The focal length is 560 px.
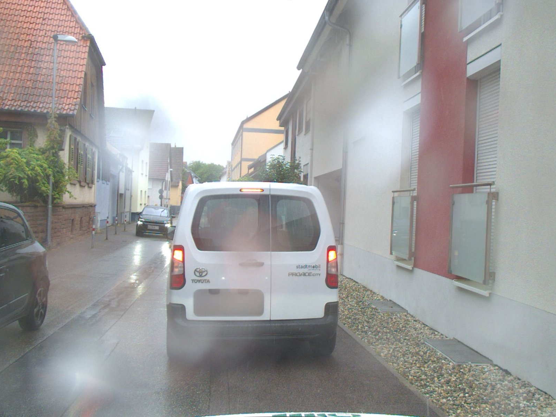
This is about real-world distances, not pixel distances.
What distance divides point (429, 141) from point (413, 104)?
1.07 m

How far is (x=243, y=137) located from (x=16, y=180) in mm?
38424

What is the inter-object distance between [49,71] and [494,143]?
17559 mm

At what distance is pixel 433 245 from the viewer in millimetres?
7838

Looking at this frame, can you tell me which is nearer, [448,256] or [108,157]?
[448,256]

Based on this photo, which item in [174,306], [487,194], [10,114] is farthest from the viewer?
[10,114]

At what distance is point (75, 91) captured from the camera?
64.3ft

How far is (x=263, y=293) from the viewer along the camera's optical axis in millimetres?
5438

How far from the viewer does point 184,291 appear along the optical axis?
539 centimetres

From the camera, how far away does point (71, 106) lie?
1897cm

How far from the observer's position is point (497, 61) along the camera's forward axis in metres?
6.17

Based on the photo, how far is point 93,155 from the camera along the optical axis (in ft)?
86.0

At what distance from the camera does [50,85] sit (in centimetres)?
1946

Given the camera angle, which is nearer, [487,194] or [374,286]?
[487,194]

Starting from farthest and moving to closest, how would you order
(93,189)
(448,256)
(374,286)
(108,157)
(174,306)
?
(108,157) → (93,189) → (374,286) → (448,256) → (174,306)

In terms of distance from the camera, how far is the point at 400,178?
958 centimetres

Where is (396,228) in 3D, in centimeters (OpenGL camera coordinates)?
(201, -33, -946)

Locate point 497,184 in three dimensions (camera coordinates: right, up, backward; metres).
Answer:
(2.32, 0.25, -5.89)

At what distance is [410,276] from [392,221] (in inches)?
53.2

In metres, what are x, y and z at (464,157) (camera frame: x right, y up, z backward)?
(2.31, 0.60, -6.92)

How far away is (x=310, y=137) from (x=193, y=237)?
15.8m

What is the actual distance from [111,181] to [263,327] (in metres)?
36.9

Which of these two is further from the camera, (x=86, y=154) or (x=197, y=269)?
(x=86, y=154)
